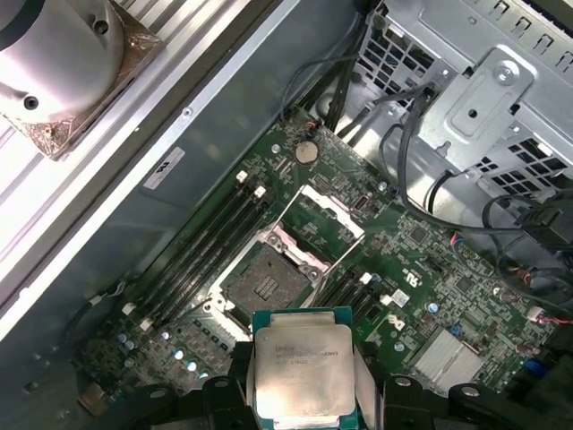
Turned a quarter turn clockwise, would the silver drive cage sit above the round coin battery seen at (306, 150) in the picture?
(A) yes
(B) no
(B) no
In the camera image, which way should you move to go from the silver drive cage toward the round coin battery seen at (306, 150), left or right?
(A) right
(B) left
(B) left
